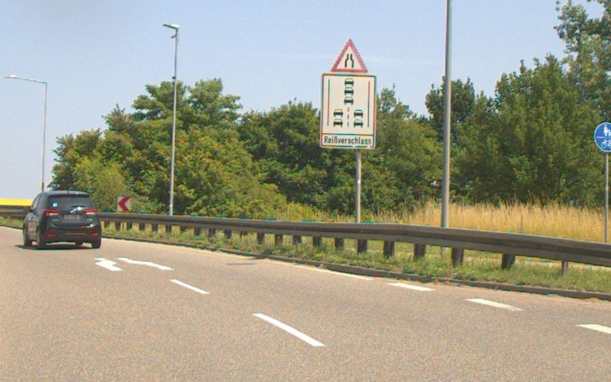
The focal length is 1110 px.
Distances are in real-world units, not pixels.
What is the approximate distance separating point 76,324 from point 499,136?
60.4 m

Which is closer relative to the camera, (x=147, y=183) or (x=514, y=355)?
(x=514, y=355)

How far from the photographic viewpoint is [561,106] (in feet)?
223

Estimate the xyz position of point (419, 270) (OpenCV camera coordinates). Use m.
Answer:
(1.87, 1.25, 18.39)

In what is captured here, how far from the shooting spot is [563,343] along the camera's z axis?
10.9 metres

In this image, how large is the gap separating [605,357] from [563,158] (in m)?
57.0

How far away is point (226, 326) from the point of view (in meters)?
12.3

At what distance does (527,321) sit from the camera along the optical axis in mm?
12539

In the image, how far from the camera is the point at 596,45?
7774cm

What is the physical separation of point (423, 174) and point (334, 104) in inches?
2045

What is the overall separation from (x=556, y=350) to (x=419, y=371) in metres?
1.78

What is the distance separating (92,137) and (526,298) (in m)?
54.9

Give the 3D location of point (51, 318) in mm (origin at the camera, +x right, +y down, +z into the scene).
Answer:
(-3093, 1474, 13375)

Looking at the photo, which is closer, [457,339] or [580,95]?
[457,339]

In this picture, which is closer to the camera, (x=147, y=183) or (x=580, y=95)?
(x=147, y=183)

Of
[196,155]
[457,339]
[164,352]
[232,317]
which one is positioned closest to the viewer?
[164,352]

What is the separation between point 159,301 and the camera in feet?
50.2

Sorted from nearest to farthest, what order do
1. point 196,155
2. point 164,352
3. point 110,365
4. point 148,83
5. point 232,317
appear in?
point 110,365 < point 164,352 < point 232,317 < point 196,155 < point 148,83

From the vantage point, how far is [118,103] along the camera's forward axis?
222 ft

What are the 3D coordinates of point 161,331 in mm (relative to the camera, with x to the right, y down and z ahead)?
(-1553, 1445, 11891)

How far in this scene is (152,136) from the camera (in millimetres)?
66592

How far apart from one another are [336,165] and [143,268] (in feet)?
151

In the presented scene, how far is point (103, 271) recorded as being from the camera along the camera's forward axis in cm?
2082
